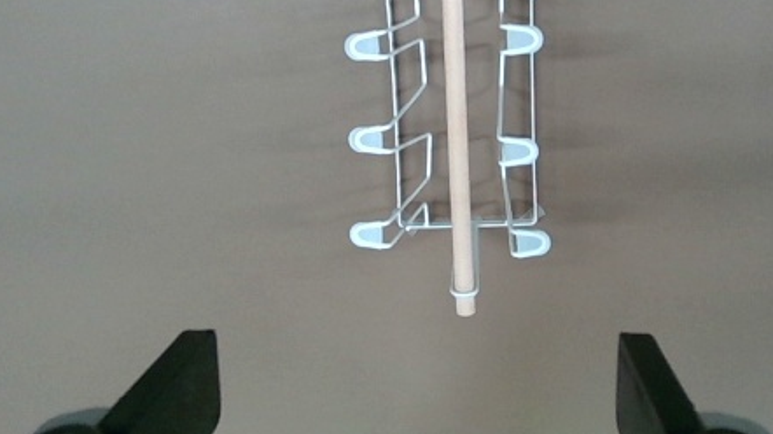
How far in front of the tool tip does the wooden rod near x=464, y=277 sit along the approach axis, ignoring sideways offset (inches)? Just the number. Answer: 12.2
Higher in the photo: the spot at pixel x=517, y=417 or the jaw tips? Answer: the jaw tips
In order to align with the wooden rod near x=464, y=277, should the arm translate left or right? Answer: right
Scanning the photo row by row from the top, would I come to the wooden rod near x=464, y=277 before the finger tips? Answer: yes
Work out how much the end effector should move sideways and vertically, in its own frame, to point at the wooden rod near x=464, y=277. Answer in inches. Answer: right 0.5 / down 3.1
